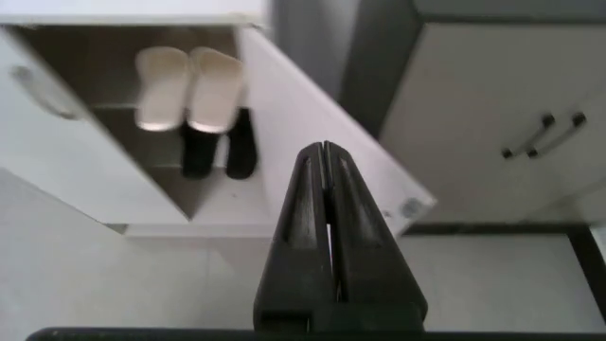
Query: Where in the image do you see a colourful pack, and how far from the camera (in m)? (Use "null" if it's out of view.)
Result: null
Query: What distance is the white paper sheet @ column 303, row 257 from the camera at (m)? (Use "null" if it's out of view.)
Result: null
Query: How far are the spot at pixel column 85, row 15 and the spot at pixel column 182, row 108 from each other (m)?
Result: I get 0.183 m.
